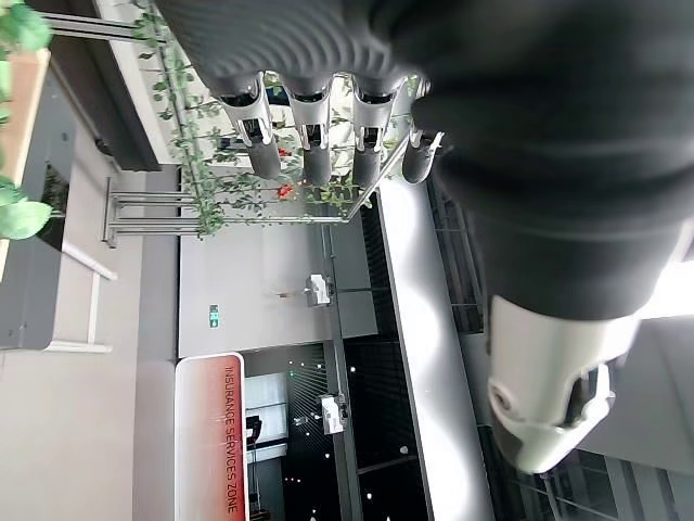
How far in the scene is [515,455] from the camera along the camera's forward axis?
0.301 feet

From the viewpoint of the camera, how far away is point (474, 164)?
0.06 metres

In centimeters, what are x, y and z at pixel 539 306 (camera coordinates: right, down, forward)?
(3.7, 0.5, 6.7)

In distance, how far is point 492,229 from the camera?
0.07m

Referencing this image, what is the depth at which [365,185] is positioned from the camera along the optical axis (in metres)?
0.20

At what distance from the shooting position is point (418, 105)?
0.07m

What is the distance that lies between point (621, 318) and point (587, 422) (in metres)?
0.03

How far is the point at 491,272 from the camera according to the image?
0.07 meters

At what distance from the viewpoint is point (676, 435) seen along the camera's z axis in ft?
4.83

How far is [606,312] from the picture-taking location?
0.06 metres

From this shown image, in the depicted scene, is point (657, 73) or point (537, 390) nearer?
point (657, 73)

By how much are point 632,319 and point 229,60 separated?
98mm

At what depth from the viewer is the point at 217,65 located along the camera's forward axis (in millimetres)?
77

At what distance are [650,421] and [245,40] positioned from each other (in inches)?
85.66

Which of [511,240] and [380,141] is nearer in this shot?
[511,240]

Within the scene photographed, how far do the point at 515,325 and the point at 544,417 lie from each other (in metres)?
0.02

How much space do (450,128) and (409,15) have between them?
0.02 meters

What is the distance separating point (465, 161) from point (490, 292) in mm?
30

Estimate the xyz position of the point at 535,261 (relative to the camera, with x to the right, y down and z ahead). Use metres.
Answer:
(0.034, -0.004, 0.063)

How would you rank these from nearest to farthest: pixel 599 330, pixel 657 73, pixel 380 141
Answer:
pixel 657 73, pixel 599 330, pixel 380 141

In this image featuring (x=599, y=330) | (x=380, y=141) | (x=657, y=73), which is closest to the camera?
(x=657, y=73)

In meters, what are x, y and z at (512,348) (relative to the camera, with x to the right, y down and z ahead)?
(0.035, 0.016, 0.077)
